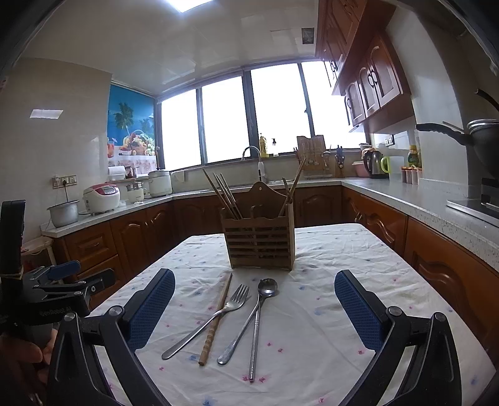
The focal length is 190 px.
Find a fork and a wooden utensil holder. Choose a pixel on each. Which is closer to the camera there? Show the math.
Fork: pixel (236, 300), depth ≈ 30.2 cm
Wooden utensil holder: pixel (259, 241), depth ≈ 39.9 cm
Depths: 30.2 < 39.9
Answer: fork
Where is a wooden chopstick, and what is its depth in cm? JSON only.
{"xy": [214, 326], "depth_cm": 24.1}
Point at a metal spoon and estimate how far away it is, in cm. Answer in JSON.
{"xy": [267, 286], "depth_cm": 31.1}
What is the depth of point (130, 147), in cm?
183.4
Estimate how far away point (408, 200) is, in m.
0.413
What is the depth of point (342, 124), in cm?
179.1
